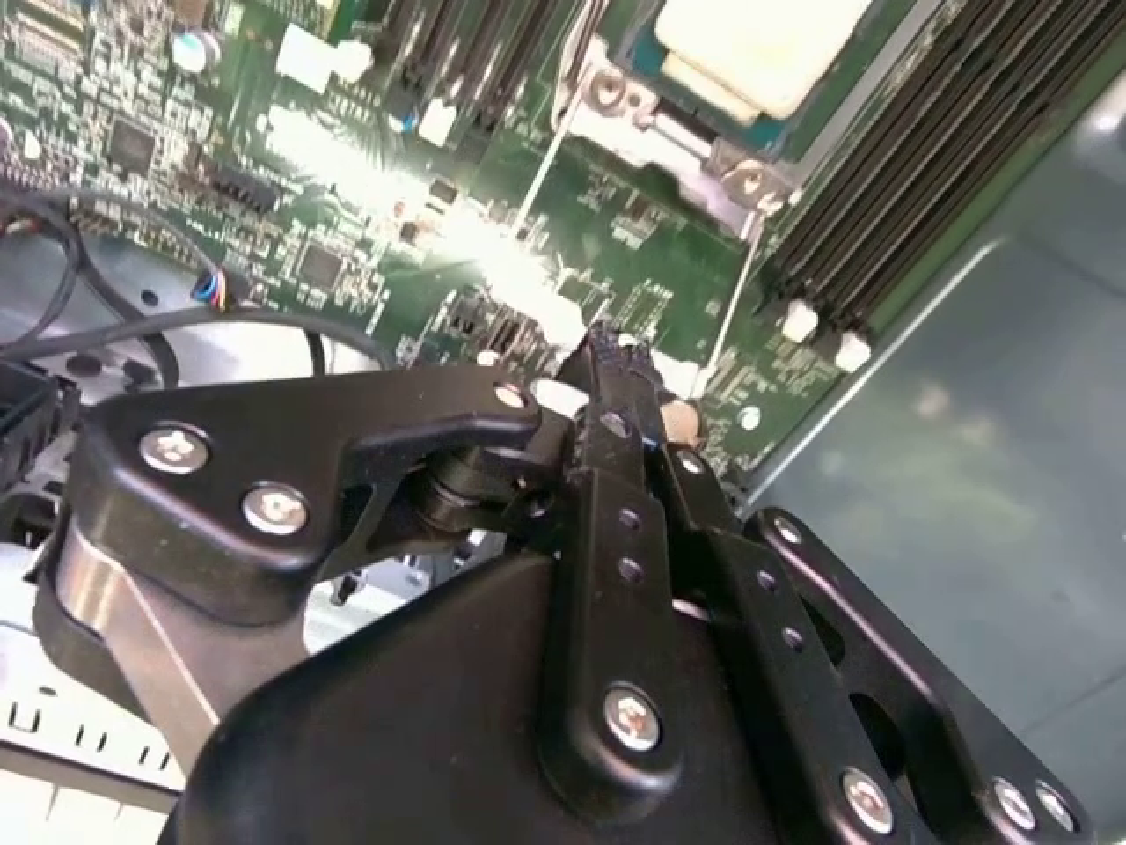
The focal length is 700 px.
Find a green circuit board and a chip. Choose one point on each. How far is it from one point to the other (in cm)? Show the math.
Green circuit board: at (384, 224), depth ≈ 20.5 cm
Chip: at (131, 150), depth ≈ 19.3 cm
Difference across the image ≈ 7.1 cm
Depth difference = 20.5 - 19.3 = 1.2 cm
Total distance = √(difference across the image² + depth difference²) = √(7.1² + 1.2²) = 7.2 cm
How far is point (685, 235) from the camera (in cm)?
20.5
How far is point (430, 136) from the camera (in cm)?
17.4
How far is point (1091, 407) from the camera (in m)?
0.171
